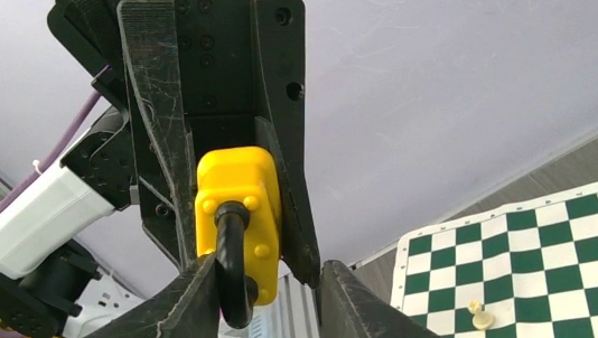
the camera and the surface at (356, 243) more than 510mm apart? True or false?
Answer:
true
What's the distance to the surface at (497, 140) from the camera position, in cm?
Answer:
The depth is 78.8cm.
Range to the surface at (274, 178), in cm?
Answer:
Somewhere near 17.6cm.
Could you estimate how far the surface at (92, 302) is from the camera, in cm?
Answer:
Around 47.6cm.
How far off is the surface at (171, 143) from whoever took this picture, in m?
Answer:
0.185m, roughly.
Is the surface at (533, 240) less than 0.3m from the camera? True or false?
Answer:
false
